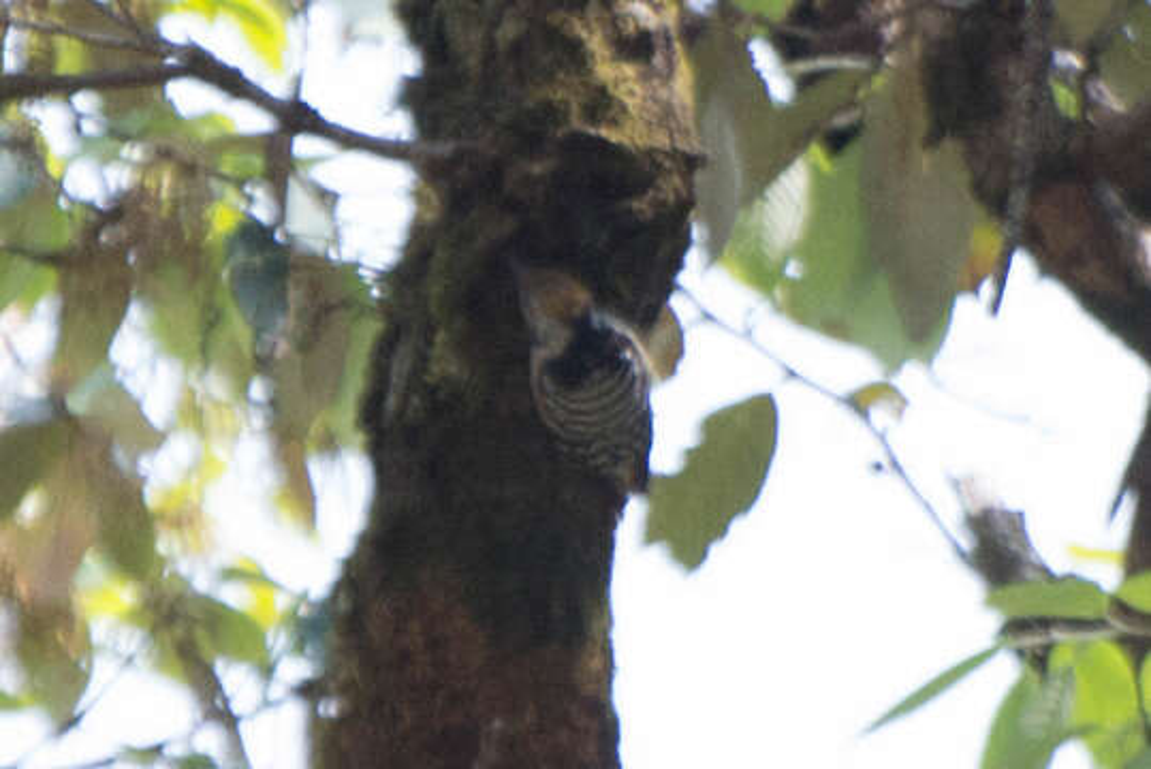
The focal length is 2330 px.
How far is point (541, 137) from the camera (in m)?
1.358
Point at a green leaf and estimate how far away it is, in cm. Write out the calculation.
Pixel: (915, 203)
Edges: (895, 67), (929, 336)
Size in the image = sqrt((929 - 895)^2 + (336 - 67)^2) = 271 px
Real size: about 16.1 cm
Distance from the camera = focal length * real size / size in the image = 2330 * 16.1 / 271 = 138.4 cm
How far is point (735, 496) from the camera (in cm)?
144.3
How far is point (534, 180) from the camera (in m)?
1.349
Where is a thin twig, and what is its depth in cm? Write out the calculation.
Pixel: (846, 406)
Edges: (678, 285), (968, 554)
Size in the image = sqrt((968 - 678)^2 + (554 - 285)^2) = 396 px
Real size: about 28.5 cm
Distance from the camera = focal length * real size / size in the image = 2330 * 28.5 / 396 = 167.7 cm
